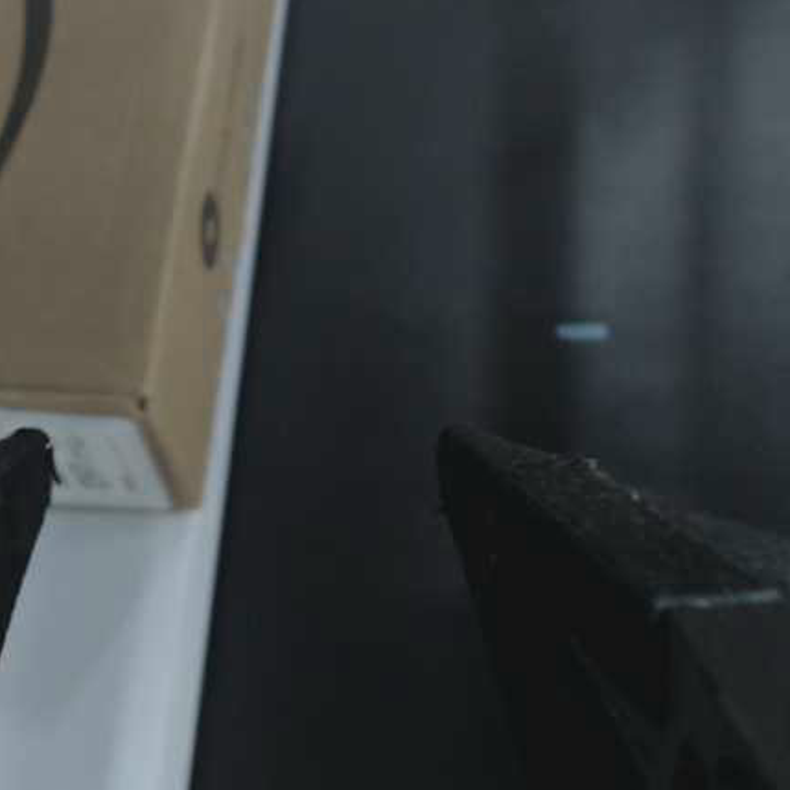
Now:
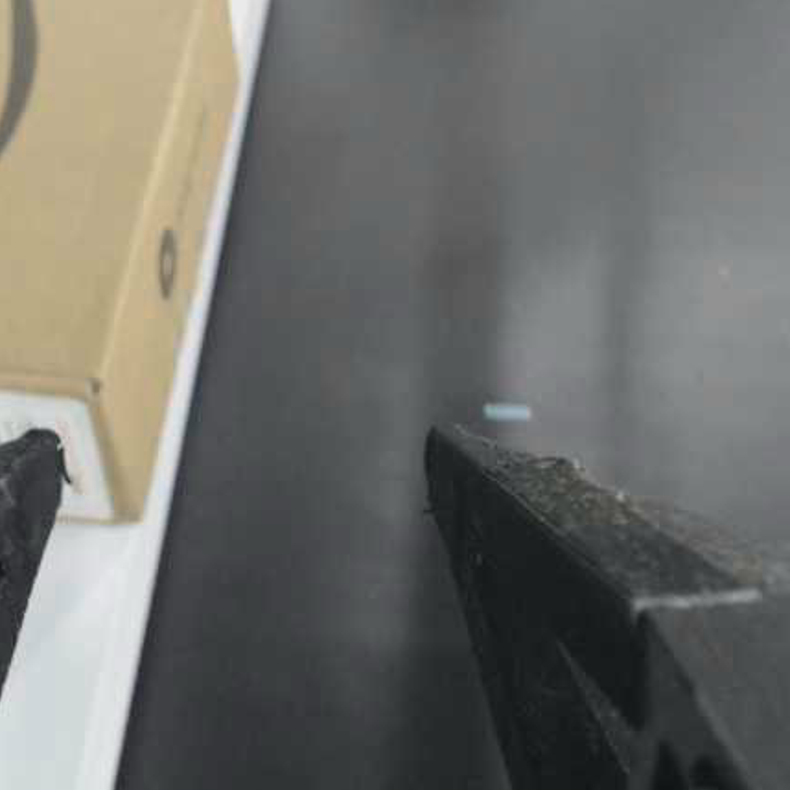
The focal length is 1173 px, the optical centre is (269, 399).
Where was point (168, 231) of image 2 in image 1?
[209, 194]
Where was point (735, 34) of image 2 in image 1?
out of view
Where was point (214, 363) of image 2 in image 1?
[268, 300]
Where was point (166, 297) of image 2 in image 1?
[210, 267]
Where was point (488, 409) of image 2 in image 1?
[561, 329]
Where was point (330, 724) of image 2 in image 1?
[408, 696]
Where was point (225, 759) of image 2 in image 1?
[304, 736]
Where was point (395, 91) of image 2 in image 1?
out of view
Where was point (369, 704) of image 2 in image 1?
[447, 673]
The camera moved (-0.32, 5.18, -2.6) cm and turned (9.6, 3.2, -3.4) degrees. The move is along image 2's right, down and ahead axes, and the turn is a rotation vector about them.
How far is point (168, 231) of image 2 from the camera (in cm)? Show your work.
Match in image 1: (209, 194)
Lens distortion: small
With the camera's turn undone = (209, 194) rotated by (-9.6, -3.2, 3.4) degrees = (151, 387)
Parallax in y = 387 - 231 = 156 px
Pixels from centre = 387 - 399 = -12 px
Depth = (focal length * move down - pixels from centre * move ahead) / parallax = (1173 * 5.18 - (-12) * (-2.6)) / 156 = (6076.14 - 31.2) / 156 = 6044.94 / 156 = 38.7 cm
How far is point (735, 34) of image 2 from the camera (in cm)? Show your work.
Match in image 1: out of view, so can't triangulate
Estimated depth ≈ 59.5 cm
